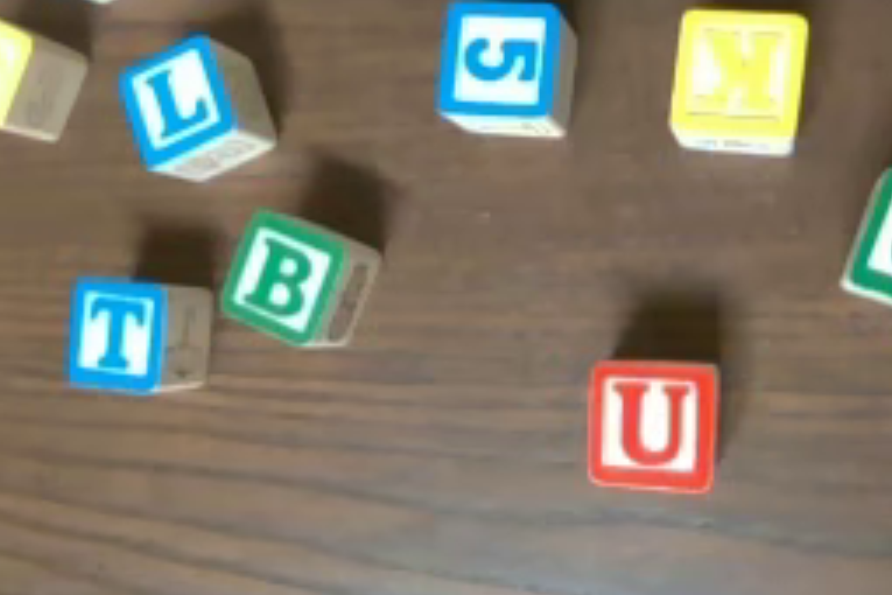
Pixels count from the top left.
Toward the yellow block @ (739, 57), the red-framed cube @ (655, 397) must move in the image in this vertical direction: up.
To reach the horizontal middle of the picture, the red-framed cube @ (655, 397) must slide left.
